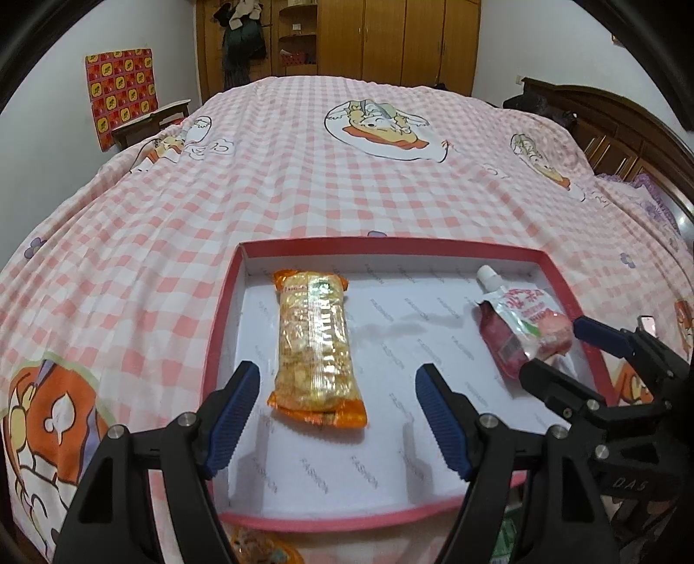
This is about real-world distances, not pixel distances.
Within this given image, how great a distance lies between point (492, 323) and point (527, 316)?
0.089ft

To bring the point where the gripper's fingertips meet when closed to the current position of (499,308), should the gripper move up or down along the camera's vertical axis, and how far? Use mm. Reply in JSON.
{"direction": "up", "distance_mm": 27}

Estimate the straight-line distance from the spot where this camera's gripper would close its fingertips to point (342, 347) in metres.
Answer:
0.017

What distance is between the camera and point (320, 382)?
0.133 metres

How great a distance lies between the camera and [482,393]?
5.90 inches

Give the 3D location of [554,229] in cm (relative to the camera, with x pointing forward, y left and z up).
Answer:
(30.7, -34.9, 10.7)

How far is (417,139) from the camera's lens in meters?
0.508

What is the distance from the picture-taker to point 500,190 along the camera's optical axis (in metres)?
0.338

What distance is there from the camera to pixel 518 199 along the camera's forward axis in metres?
0.312

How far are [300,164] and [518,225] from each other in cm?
32.7

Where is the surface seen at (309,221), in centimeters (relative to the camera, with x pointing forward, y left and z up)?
(25.4, 2.6, 7.4)

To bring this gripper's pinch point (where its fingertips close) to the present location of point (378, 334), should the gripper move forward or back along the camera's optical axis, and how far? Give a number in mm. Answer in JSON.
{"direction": "forward", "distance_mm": 43}

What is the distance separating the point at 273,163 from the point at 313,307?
295 mm

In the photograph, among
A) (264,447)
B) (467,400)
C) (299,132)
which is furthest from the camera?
(299,132)

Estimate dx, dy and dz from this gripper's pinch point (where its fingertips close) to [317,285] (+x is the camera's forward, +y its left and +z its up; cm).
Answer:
(3.7, 1.1, 4.2)

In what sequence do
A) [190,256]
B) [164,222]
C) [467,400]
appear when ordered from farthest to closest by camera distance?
[164,222] > [190,256] > [467,400]

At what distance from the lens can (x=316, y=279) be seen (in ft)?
0.559

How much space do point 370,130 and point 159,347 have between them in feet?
1.859

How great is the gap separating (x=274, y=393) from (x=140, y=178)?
1.526 feet

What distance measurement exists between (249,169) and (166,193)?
12.9 centimetres

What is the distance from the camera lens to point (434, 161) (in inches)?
16.62

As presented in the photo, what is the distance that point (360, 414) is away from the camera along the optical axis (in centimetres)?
12.8

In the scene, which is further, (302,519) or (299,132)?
(299,132)

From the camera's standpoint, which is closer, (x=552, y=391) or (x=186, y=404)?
(x=552, y=391)

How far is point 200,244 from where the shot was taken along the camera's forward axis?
0.227 metres

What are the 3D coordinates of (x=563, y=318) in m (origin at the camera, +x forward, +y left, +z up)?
(0.151, -0.179, -0.017)

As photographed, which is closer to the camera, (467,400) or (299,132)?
(467,400)
